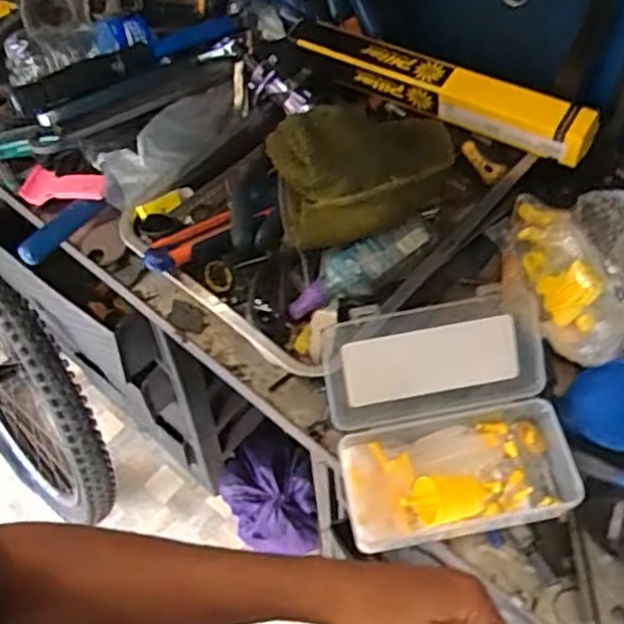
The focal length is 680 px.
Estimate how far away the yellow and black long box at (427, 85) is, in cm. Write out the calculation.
Edge pixels: (294, 43), (594, 140)
True span ≈ 34.2 cm
Span in the image = √((594 − 294)² + (140 − 43)²) = 315 px
Distance = focal length × true span ÷ span in the image = 680 × 34.2 ÷ 315 = 73.8 cm
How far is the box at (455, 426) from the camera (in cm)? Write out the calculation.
Edge pixels: (337, 456), (556, 413)
True span ≈ 19.6 cm
Span in the image = √((556 − 337)² + (456 − 413)²) = 223 px
Distance = focal length × true span ÷ span in the image = 680 × 19.6 ÷ 223 = 59.8 cm
